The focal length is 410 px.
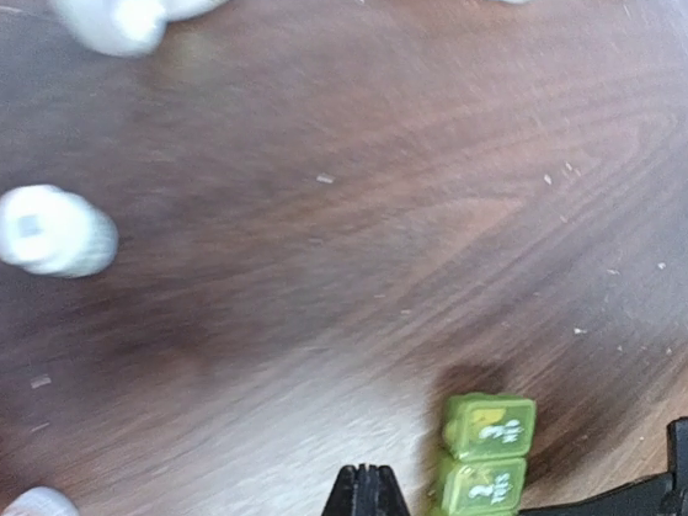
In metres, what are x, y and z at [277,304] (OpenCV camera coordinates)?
(-0.029, 0.020, 0.177)

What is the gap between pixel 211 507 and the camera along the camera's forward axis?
0.523 feet

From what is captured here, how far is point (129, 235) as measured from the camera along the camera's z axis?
165 millimetres

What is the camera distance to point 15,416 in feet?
0.465

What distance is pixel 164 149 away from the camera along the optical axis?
172 millimetres

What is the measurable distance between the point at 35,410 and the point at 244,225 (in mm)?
132

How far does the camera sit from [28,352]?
14.7 cm

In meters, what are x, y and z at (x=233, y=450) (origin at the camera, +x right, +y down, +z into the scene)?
(-0.050, 0.084, 0.165)

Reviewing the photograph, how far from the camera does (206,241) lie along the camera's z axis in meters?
0.172

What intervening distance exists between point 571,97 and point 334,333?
0.215 m

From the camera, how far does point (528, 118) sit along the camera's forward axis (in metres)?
0.220

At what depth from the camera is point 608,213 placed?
0.752ft

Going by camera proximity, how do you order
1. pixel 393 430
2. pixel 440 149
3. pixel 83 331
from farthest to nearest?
pixel 440 149 → pixel 393 430 → pixel 83 331

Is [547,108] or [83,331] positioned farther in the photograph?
[547,108]

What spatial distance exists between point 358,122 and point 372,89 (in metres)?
0.021

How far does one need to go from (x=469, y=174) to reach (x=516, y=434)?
13.2 centimetres

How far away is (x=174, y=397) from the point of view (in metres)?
0.162

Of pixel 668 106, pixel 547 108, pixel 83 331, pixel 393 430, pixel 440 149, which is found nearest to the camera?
pixel 83 331

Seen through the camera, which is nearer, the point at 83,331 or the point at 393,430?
the point at 83,331

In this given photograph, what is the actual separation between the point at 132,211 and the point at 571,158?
24.5cm

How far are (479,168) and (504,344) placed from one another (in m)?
0.093

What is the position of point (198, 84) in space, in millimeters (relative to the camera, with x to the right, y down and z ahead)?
(-69, -82, 178)

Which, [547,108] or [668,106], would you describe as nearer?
[547,108]
